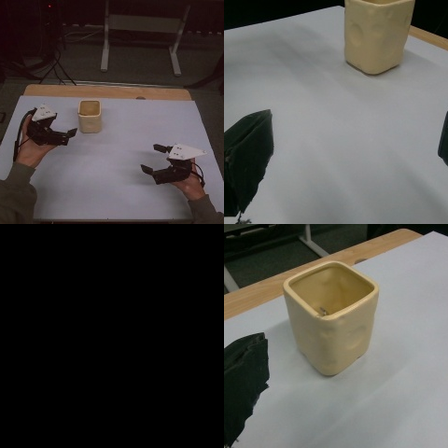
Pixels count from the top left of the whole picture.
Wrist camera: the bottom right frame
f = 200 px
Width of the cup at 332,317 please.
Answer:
The breadth of the cup at 332,317 is about 10.5 cm.
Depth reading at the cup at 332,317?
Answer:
Along the camera's viewing axis, the cup at 332,317 is 18.1 cm out.
